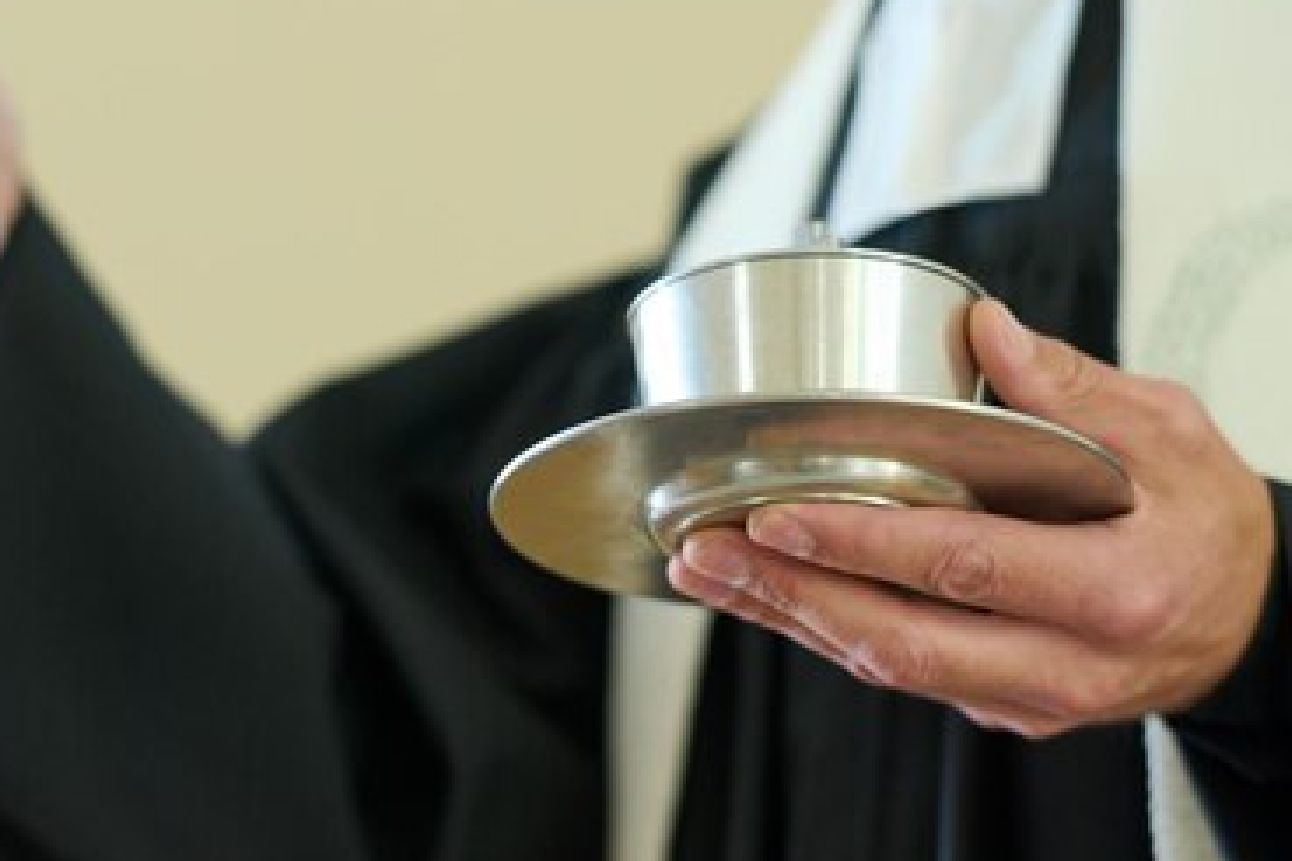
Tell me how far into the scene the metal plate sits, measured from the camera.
1030 mm.
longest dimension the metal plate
152 mm.
